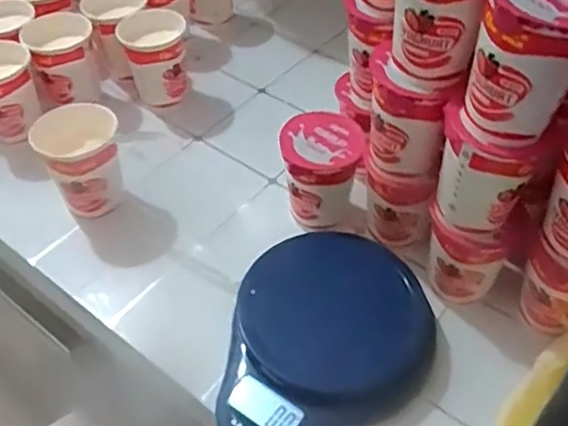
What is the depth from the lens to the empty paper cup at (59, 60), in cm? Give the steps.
Edge pixels: (52, 13), (66, 104)
Physical size across the view: about 9.5 cm
Size in pixels = sqrt((66 - 52)^2 + (104 - 13)^2) = 92 px
Focal length: about 640 px
Depth = focal length * physical size / size in pixels = 640 * 9.5 / 92 = 66.1 cm
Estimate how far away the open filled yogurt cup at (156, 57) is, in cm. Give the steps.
Edge pixels: (151, 8), (151, 106)
Physical size across the view: about 10.3 cm
Size in pixels = 106 - 8 = 98 px
Depth = focal length * physical size / size in pixels = 640 * 10.3 / 98 = 67.3 cm
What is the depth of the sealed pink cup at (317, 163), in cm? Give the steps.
Edge pixels: (322, 111), (322, 228)
Physical size across the view: about 9.9 cm
Size in pixels = 228 - 111 = 117 px
Depth = focal length * physical size / size in pixels = 640 * 9.9 / 117 = 54.2 cm
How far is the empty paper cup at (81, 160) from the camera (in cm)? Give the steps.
Edge pixels: (81, 102), (81, 218)
Physical size across the view: about 10.0 cm
Size in pixels = 218 - 102 = 116 px
Depth = focal length * physical size / size in pixels = 640 * 10.0 / 116 = 55.2 cm
